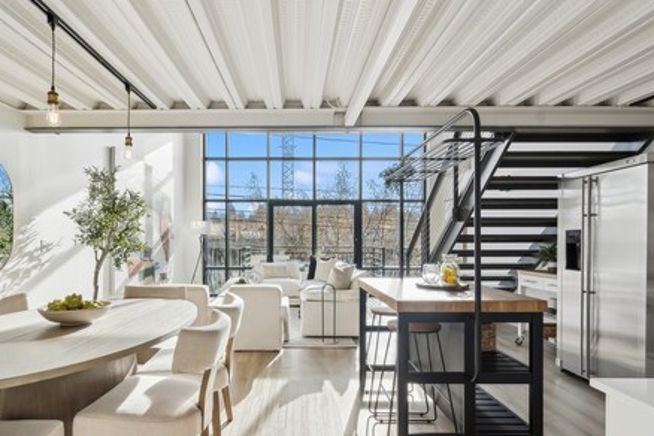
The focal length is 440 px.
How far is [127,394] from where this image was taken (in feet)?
6.65

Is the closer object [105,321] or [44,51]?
[105,321]

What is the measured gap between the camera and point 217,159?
9.83 metres

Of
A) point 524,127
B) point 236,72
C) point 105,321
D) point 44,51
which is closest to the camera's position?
point 105,321

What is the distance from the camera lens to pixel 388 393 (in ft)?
11.9

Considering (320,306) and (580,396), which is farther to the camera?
(320,306)

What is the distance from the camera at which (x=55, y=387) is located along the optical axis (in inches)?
77.0

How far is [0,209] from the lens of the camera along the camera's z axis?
3.71 meters

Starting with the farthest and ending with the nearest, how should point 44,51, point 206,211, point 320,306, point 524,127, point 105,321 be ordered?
point 206,211, point 320,306, point 524,127, point 44,51, point 105,321

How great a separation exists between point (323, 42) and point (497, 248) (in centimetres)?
421

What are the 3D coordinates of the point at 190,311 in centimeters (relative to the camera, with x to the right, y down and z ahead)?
(-86, 59, 268)

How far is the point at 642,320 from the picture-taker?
350cm

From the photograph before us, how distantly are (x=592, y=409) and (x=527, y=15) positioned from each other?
2.81 m

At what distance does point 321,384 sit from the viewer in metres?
3.80

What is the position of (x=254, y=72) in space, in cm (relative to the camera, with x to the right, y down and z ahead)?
(-58, -112, 347)

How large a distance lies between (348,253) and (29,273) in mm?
6331

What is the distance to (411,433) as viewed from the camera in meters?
2.77

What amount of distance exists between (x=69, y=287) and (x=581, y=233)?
17.3 ft

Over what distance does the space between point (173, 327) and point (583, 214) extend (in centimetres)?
369

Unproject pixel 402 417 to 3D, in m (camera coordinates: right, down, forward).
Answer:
(0.42, 1.14, 2.49)

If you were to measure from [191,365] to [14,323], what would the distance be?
1.20 m

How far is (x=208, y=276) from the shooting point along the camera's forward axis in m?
9.73

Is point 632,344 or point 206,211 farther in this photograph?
point 206,211
